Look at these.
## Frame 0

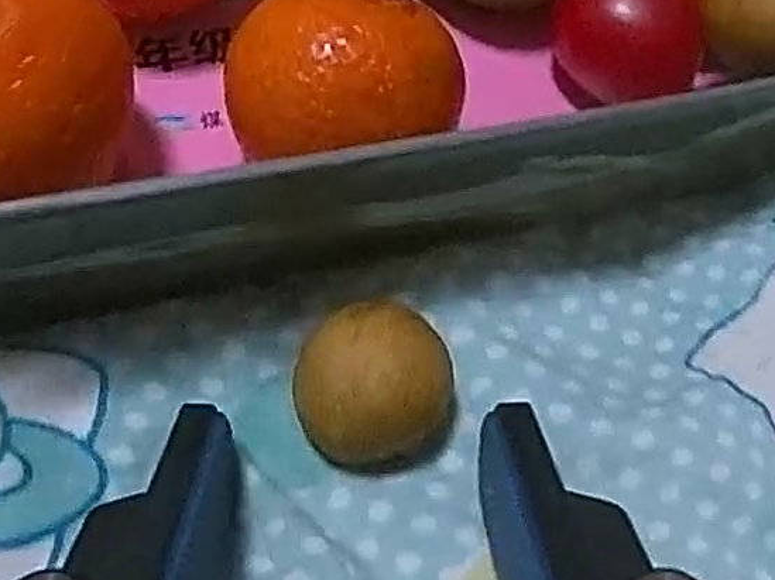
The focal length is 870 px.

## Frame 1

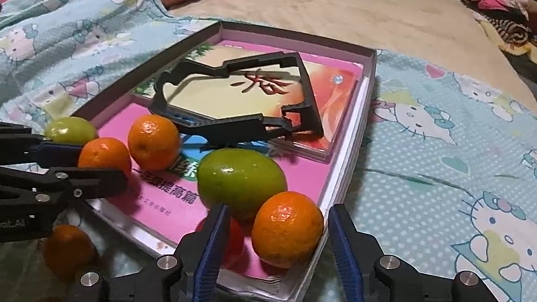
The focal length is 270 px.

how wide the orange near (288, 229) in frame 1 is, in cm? Somewhere near 3.2 cm.
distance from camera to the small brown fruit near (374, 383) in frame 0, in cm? I'd estimate 11.6 cm.
